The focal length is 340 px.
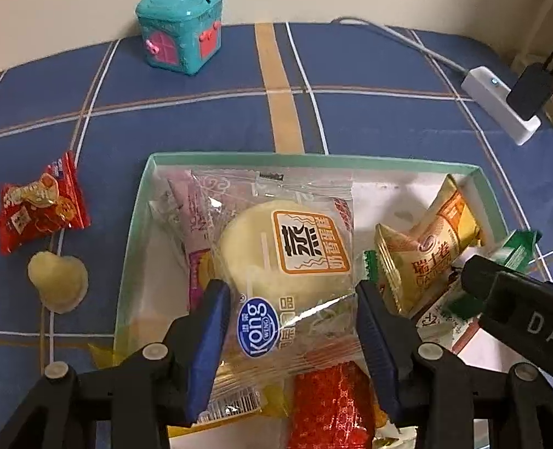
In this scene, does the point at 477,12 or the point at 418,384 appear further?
the point at 477,12

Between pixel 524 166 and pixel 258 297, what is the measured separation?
1.244ft

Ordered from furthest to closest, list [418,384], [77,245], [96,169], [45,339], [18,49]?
[18,49] → [96,169] → [77,245] → [45,339] → [418,384]

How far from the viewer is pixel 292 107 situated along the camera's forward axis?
324mm

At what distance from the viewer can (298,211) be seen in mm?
130

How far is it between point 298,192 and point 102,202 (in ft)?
0.659

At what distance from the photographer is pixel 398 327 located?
3.41 inches

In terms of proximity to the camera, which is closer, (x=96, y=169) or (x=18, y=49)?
(x=96, y=169)

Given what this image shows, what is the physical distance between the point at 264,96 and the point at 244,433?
0.304 m

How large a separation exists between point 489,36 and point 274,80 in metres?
0.454

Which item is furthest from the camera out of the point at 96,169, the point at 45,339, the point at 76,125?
the point at 76,125

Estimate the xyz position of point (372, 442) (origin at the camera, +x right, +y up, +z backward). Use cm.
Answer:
(6.1, -14.3, -17.9)

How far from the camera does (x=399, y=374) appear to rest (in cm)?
7.0

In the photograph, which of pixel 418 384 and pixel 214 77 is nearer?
pixel 418 384

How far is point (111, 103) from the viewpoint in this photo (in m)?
0.317

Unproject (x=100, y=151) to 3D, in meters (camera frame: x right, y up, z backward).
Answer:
(-0.170, 0.068, -0.286)

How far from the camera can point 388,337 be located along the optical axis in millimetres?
83

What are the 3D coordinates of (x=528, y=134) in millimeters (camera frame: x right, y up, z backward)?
(316, 107, -324)

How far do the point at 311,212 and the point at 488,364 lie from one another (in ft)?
0.685

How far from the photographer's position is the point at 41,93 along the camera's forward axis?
0.326 meters

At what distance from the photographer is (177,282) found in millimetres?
233

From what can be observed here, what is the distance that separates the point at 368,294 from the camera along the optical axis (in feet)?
0.339

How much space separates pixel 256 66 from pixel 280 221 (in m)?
0.295
